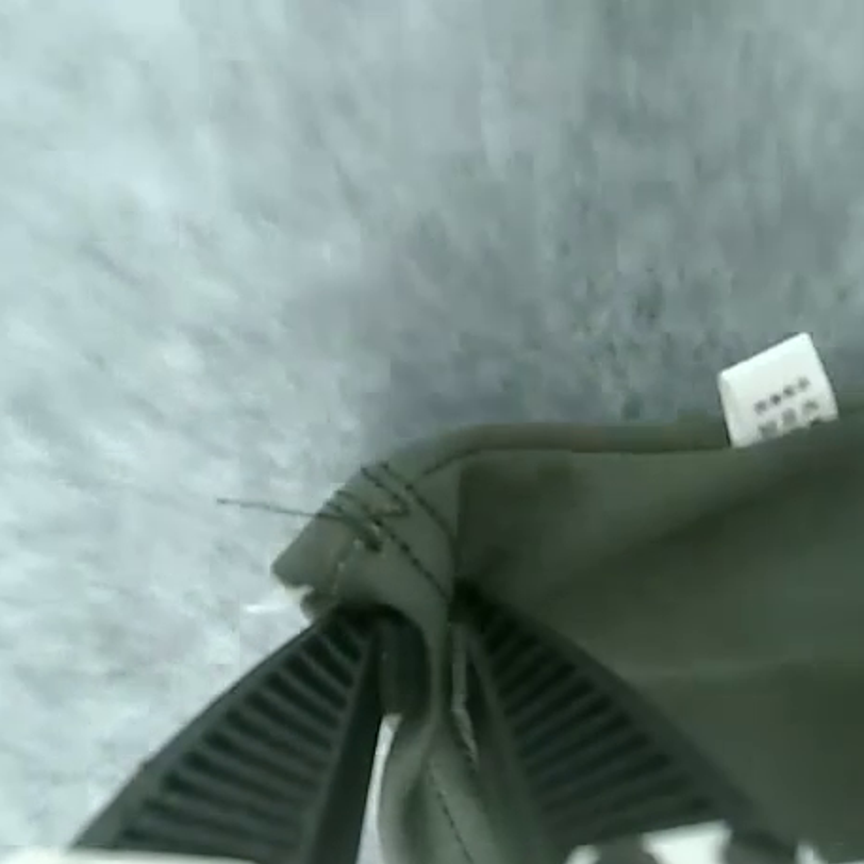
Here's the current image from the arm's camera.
Depth to the small white cloth tag, please. A rough figure will do. Say it as you would aloud.

fourteen centimetres

